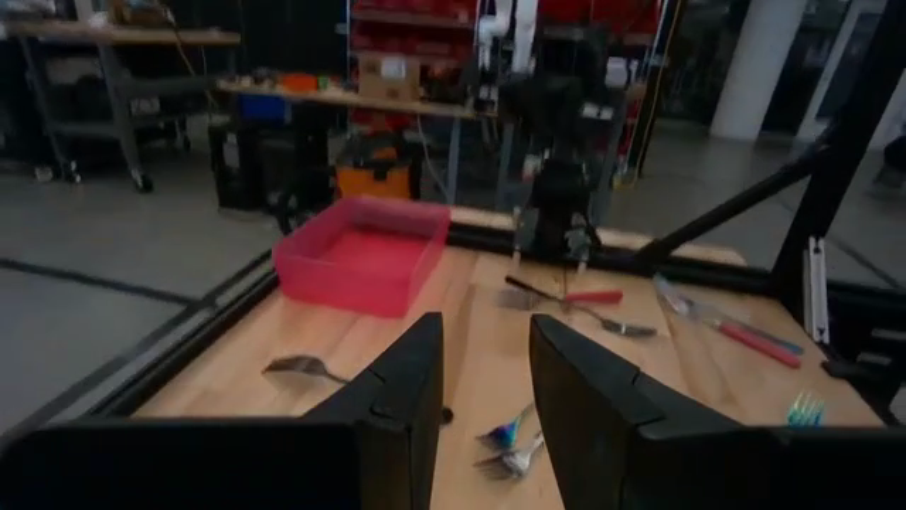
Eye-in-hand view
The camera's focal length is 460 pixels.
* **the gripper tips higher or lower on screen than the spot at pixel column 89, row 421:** Higher.
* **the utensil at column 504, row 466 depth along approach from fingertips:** 21.4 cm.
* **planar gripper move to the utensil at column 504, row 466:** Right by 3.1 cm, then down by 24.8 cm.
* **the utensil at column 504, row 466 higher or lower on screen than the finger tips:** Lower.
